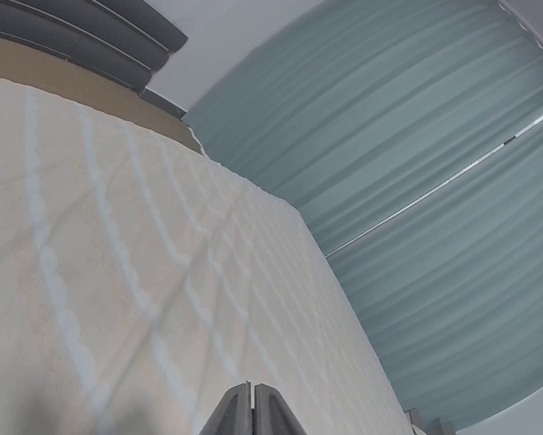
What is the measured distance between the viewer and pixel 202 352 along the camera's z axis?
208 mm

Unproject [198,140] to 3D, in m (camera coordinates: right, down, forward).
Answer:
(-0.628, -0.695, 2.017)

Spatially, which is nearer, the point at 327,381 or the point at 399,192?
the point at 327,381

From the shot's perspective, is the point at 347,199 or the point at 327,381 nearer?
the point at 327,381

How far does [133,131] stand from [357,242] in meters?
1.382

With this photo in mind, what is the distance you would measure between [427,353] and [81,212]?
1850mm

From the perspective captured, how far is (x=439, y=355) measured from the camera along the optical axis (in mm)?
1216

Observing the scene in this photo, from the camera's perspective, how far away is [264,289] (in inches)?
16.33

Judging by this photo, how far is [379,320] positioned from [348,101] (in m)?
1.462

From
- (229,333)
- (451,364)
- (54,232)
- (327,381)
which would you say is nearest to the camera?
(54,232)

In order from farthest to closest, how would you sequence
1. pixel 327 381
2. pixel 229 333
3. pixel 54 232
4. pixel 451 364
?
pixel 451 364 > pixel 327 381 > pixel 229 333 > pixel 54 232

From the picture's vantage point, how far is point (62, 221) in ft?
0.543

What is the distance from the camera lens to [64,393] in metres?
0.086

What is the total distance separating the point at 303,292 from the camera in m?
0.589

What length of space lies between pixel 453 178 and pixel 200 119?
77.11 inches

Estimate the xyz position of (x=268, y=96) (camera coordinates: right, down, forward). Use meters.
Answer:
(-0.011, -0.934, 1.772)

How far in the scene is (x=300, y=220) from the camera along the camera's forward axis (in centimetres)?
120.6

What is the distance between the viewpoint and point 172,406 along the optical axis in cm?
14.1

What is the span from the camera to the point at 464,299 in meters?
1.207

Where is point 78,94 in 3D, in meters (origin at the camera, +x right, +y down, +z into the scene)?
(-0.972, -0.703, 0.963)

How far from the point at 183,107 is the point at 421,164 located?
1.962 m

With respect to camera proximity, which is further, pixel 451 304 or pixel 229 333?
pixel 451 304

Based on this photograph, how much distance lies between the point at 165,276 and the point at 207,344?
3.45 inches
